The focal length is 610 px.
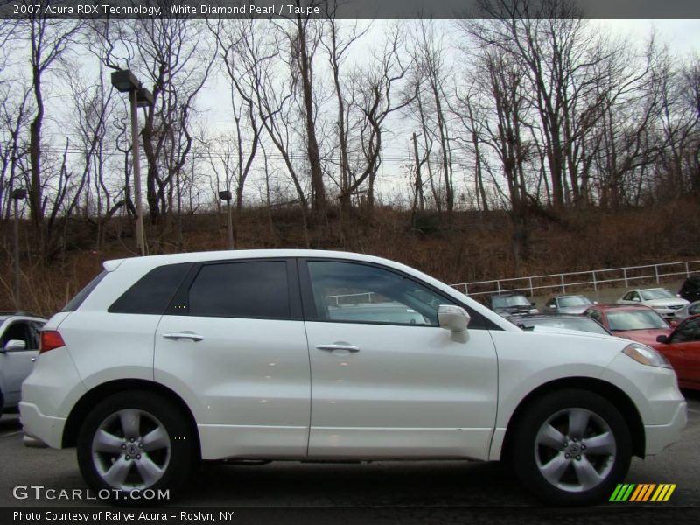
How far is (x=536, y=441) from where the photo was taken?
14.0 feet

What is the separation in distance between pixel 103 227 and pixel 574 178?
32.2 metres

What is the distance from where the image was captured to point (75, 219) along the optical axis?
135 ft

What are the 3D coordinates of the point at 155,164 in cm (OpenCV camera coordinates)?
(-1175, -594, 3662)

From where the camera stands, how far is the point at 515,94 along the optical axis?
38.5 metres

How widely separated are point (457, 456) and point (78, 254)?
39.6m

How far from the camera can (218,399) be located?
4234 millimetres

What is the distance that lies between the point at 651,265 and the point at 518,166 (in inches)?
404

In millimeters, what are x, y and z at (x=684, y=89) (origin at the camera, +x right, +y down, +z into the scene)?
(23961, -12372, 43438)

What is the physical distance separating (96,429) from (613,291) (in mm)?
31328

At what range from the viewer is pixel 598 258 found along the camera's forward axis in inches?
1441

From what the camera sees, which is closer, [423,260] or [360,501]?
[360,501]

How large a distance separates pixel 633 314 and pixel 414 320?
9.94 meters

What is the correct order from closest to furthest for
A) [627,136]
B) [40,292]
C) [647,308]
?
[647,308], [40,292], [627,136]

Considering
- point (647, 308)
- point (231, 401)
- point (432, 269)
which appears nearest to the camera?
point (231, 401)

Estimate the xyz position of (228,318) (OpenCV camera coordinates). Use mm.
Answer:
(-888, 407, 4445)

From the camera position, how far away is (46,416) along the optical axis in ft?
14.3

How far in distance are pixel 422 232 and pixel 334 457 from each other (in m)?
38.6

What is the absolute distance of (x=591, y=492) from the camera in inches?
167

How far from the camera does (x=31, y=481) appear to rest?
535 cm

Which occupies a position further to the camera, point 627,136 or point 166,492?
point 627,136

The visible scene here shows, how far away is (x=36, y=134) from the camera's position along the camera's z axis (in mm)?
34656

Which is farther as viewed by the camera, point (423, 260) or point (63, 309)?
point (423, 260)
